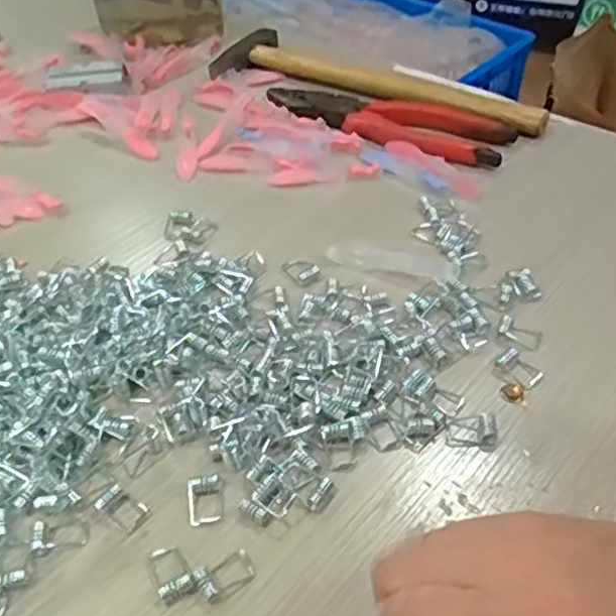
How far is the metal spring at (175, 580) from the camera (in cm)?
27.4
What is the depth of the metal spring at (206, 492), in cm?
29.5
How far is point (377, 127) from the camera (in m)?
0.489
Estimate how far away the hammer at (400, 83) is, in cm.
53.5
